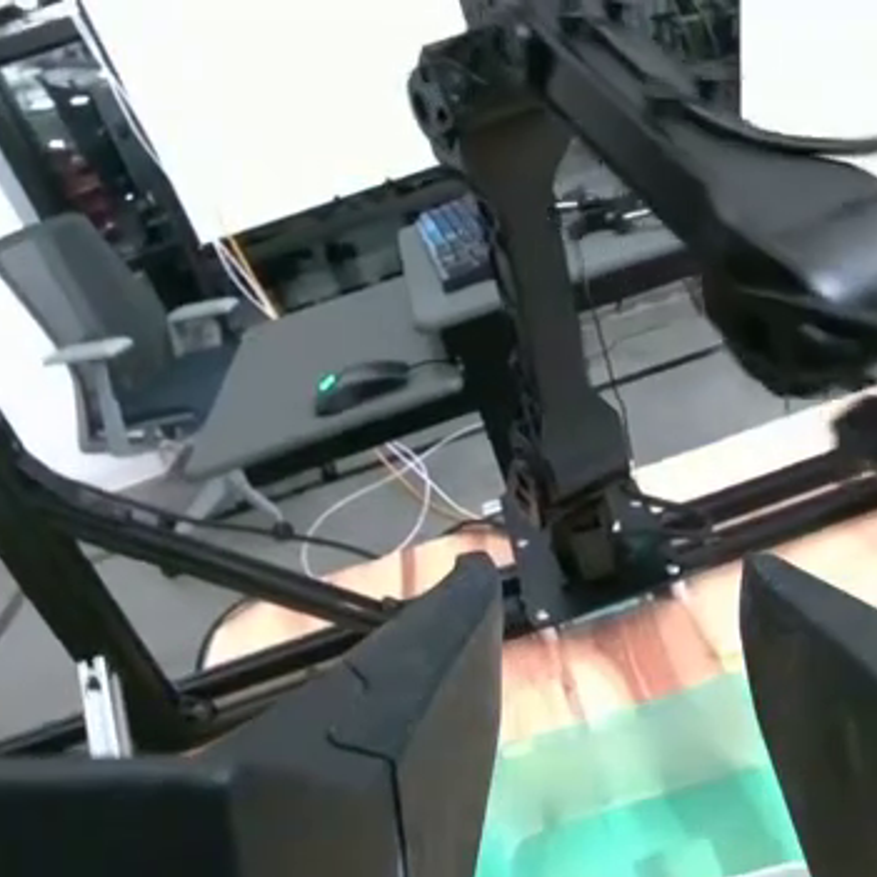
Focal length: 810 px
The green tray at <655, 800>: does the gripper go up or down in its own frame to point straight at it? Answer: down
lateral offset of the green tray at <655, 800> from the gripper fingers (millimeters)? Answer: right: 47mm
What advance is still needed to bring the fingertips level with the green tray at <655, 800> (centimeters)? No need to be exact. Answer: ~28cm
